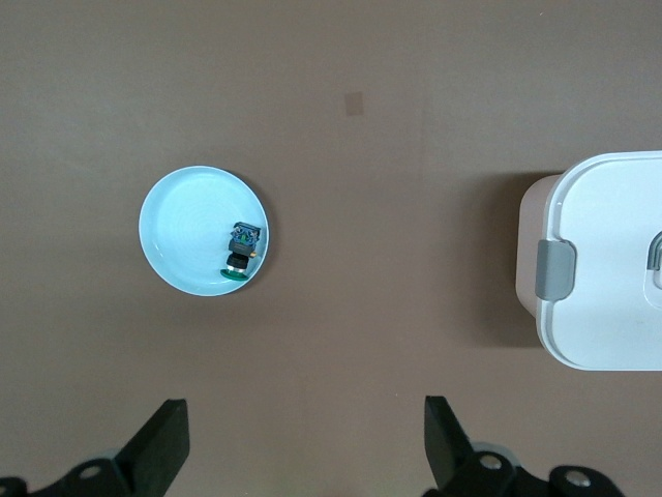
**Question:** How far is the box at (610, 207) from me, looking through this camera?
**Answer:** 40.4 centimetres

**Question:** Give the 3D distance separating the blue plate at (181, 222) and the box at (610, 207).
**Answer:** 53.2 centimetres

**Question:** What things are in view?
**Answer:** A light blue plate, a small dark toy-like figure, a white lidded container and two black gripper fingers.

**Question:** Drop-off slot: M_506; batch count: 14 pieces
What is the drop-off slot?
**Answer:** M_506

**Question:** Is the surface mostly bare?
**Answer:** Yes, mostly bare.

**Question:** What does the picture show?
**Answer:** A small dark toy-like figure lies on a light blue plate on a brownish surface, with a white lidded container at the right and black gripper fingers at the bottom.

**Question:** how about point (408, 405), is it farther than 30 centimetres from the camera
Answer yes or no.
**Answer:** Yes

